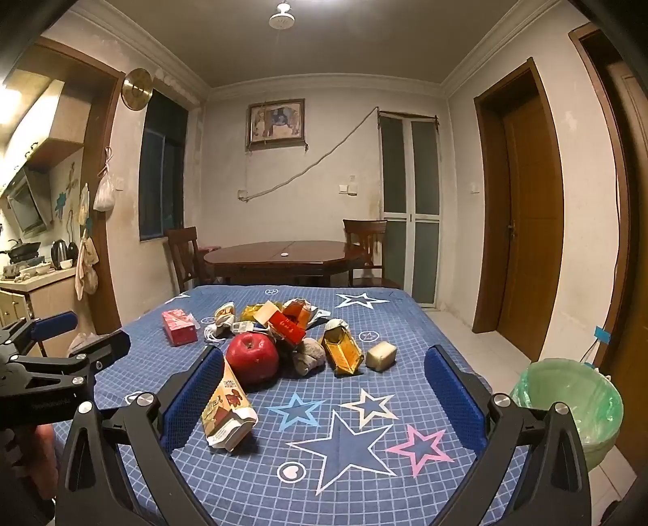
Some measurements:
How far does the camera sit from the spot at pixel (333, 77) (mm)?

1935 mm

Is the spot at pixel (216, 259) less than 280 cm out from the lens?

yes

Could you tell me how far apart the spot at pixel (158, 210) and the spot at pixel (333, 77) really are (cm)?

211.1 cm

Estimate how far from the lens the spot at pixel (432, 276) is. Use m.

2.422 m

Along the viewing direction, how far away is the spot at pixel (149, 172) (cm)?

149.7 cm

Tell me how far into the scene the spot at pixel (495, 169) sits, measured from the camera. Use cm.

155.3 cm

